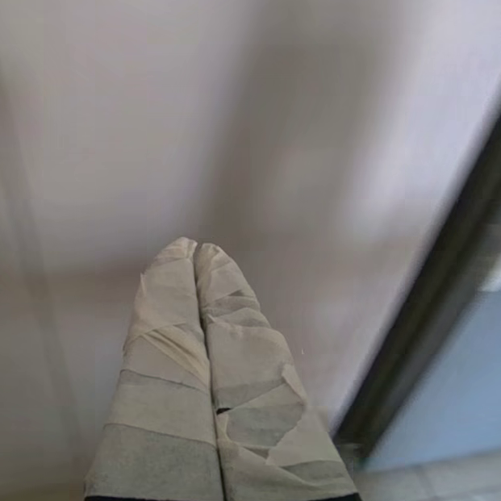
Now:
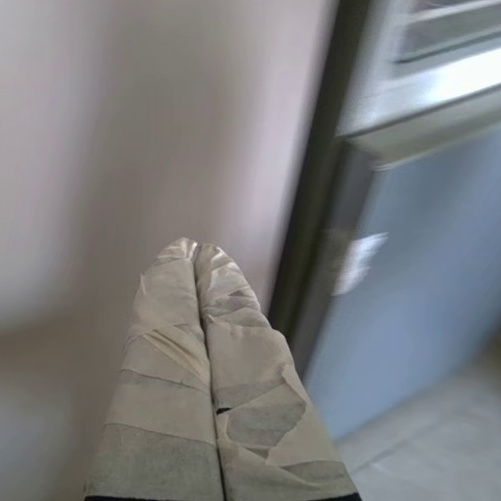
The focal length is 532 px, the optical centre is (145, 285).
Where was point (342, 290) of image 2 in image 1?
[491, 287]
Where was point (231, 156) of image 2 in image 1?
[414, 130]
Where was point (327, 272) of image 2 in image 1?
[479, 265]
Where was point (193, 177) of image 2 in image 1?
[373, 143]
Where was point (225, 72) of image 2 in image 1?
[431, 46]
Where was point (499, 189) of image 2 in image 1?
out of view
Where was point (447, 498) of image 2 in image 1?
out of view
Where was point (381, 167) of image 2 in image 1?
out of view
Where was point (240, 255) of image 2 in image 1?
[395, 232]
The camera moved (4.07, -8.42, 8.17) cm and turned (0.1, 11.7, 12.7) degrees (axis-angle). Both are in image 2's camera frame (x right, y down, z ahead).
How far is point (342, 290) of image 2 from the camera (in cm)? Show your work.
Same point in image 1: (491, 287)
Lens distortion: small
Corrected for the turn = (491, 287) rotated by (-0.1, -11.7, -12.7) degrees = (347, 230)
Shift in y = 230 - 290 = -60 px
Pixels from centre = 230 - 285 = -55 px
Depth = (focal length * move down - pixels from centre * move ahead) / shift = (532 * (-8.42) - (-55) * 8.17) / (-60) = (-4479.44 - (-449.35)) / (-60) = -4030.09 / (-60) = 67.2 cm
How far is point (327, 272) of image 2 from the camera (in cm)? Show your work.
Same point in image 1: (479, 265)
Lens distortion: small
Corrected for the turn = (479, 265) rotated by (-0.1, -11.7, -12.7) degrees = (333, 213)
Shift in y = 213 - 272 = -59 px
Pixels from centre = 213 - 285 = -72 px
Depth = (focal length * move down - pixels from centre * move ahead) / shift = (532 * (-8.42) - (-72) * 8.17) / (-59) = (-4479.44 - (-588.24)) / (-59) = -3891.2 / (-59) = 66.0 cm
